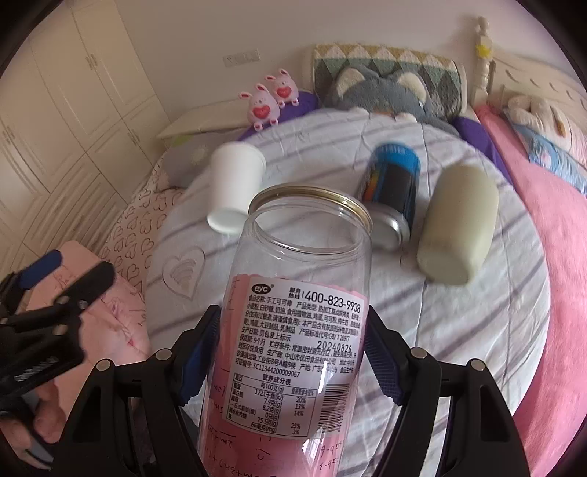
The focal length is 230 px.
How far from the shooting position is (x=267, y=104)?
636 millimetres

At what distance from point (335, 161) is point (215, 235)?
0.631 ft

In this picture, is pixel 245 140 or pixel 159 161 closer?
pixel 245 140

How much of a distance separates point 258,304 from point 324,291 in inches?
0.91

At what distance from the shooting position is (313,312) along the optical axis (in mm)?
73

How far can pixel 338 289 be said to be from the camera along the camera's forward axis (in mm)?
80

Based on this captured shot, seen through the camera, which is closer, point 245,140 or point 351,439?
point 351,439

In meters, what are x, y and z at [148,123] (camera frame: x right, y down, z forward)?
(-1.186, -1.085, 1.415)

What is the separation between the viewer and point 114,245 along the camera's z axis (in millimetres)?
1006

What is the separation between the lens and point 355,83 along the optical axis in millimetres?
675

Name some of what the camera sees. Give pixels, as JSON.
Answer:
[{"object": "clear plastic jar", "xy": [293, 330]}]

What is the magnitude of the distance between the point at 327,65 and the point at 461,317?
1.049 m

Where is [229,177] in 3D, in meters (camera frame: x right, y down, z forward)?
(-0.065, -0.081, 0.232)

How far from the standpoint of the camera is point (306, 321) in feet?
0.234

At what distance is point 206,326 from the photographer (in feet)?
0.284

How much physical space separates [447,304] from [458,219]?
78mm

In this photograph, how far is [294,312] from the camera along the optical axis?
0.236ft

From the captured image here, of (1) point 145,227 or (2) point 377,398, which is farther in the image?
(1) point 145,227
